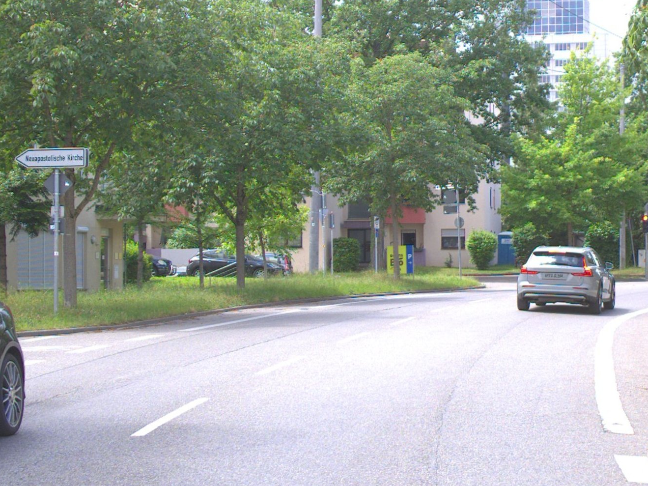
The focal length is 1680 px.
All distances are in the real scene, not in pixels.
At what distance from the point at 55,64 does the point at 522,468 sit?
20310 millimetres

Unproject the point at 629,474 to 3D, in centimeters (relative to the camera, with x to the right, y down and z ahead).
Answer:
(213, 161, 1172)

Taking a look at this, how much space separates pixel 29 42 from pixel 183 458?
20648mm

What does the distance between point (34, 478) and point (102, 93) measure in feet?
69.7

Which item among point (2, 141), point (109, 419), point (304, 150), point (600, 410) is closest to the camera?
point (109, 419)

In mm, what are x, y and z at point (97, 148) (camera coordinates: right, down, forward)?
(-4851, -2008, 36191)

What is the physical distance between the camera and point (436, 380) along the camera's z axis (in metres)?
19.1

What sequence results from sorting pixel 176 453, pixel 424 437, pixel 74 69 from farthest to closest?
pixel 74 69 > pixel 424 437 > pixel 176 453

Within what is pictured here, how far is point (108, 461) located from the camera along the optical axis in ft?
38.7

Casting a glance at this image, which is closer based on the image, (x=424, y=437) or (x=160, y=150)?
(x=424, y=437)

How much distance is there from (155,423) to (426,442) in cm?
250

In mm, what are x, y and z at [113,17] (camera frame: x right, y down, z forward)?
(-4088, -4355, 32826)

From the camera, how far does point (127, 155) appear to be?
117ft

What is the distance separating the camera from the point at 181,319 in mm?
34733

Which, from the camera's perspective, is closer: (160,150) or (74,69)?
(74,69)

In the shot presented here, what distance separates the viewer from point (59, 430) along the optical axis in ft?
45.8

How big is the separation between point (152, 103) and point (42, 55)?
3.82m

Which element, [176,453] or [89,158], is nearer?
[176,453]

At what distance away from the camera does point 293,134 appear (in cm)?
4313

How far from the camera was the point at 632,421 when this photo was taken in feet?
50.6

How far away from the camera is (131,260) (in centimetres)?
5959

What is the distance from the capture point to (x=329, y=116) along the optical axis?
44673mm

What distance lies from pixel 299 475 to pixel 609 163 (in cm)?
6990
